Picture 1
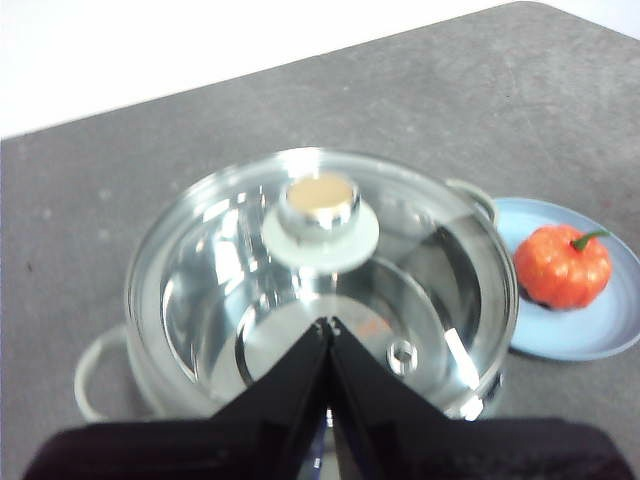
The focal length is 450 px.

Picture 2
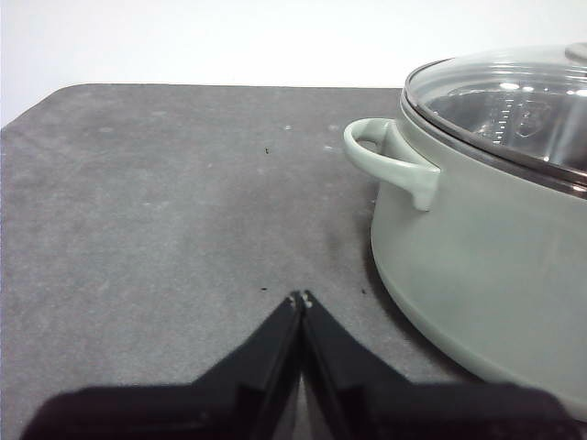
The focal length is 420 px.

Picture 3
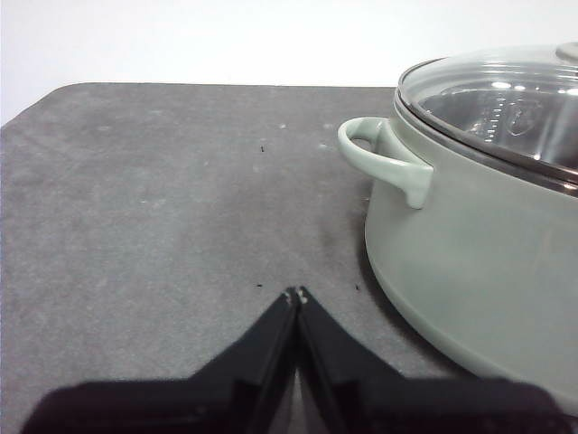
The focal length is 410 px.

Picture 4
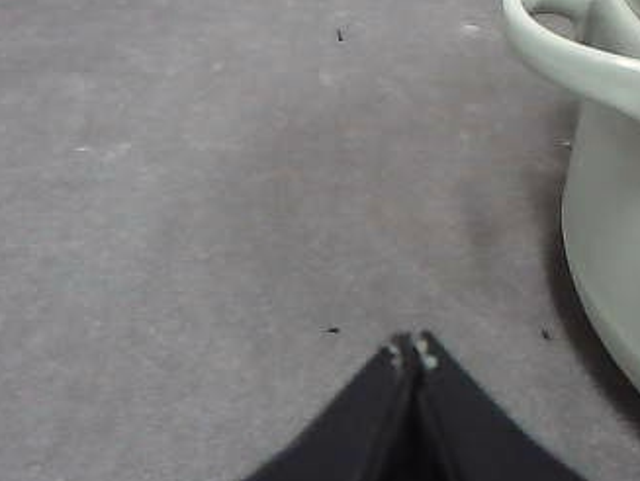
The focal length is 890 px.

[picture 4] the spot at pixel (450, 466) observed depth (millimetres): 92
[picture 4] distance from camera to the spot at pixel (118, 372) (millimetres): 293
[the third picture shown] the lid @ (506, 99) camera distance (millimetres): 324
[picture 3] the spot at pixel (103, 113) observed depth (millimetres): 588
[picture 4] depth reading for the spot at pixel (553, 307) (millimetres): 310
